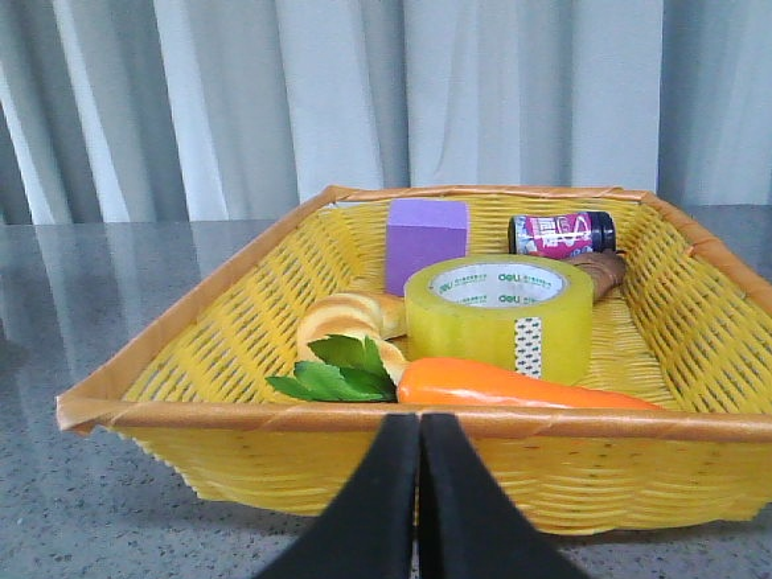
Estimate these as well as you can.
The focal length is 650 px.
To retreat from the tape, should a gripper at the image's centre head left or right in the picture?
left
Which way does the tape travel if it's shoved inward, toward the photo's middle, left or right?
left
